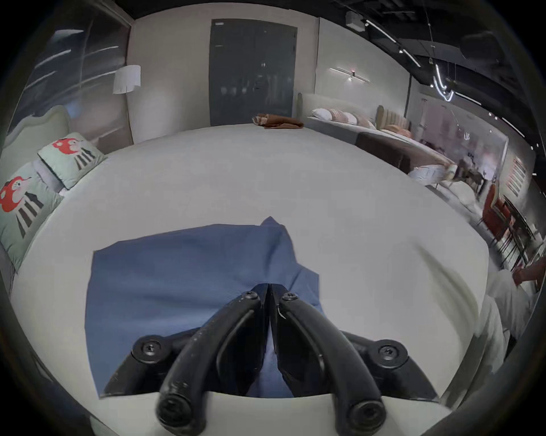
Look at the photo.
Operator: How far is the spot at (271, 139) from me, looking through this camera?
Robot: From the viewpoint of this photo, the spot at (271, 139) is 626 mm away.
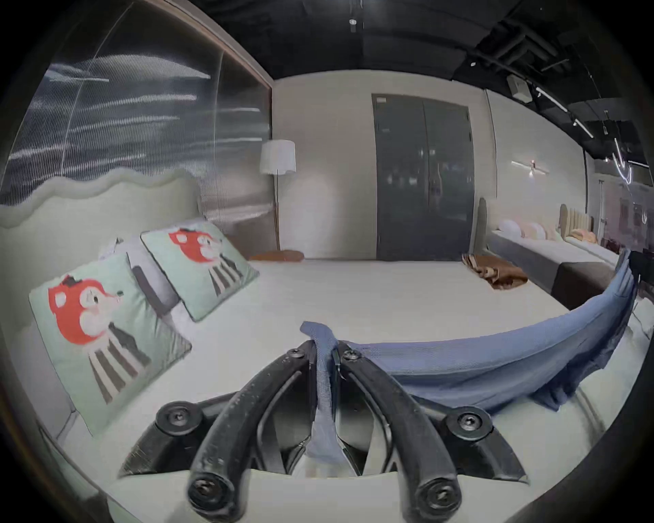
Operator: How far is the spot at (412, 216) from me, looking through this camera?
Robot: From the viewpoint of this photo, the spot at (412, 216) is 2398 mm away.
